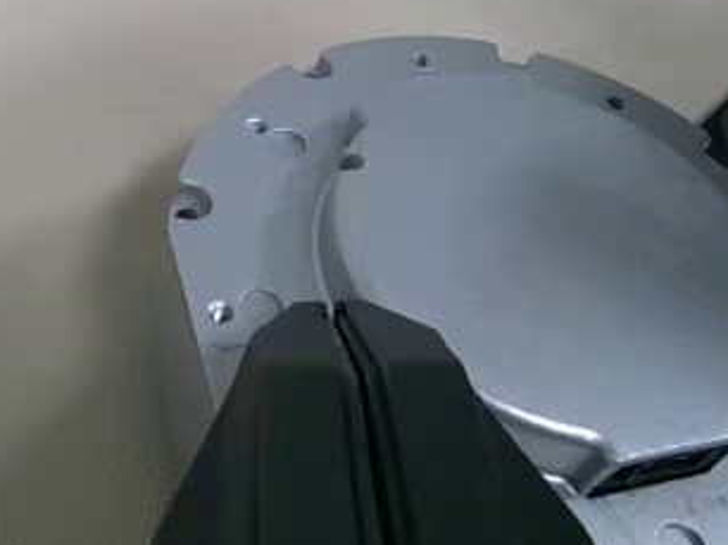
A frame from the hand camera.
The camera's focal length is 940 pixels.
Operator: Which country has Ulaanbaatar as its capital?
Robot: Ulaanbaatar is the capital of Mongolia.
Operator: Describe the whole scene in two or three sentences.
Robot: A silvery-grey metal part with a rounded, notched edge and several small holes lies on a beige surface. A black two-jawed gripper reaches in from the bottom of the view, with its tips over the part. A bit of something dark is also visible at the right edge.
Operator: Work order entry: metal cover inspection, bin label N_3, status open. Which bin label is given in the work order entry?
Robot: The bin label is N_3.
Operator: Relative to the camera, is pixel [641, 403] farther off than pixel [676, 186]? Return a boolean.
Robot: False
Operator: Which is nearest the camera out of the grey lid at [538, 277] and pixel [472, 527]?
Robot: pixel [472, 527]
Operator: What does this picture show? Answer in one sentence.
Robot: It shows a dark gripper with two jaws in front of a grey, rounded metal part resting on a beige surface.
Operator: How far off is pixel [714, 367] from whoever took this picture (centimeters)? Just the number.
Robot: 11.6
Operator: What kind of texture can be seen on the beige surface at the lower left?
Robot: A fine, pebbled grain
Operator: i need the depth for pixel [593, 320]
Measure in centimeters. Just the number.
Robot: 11.4
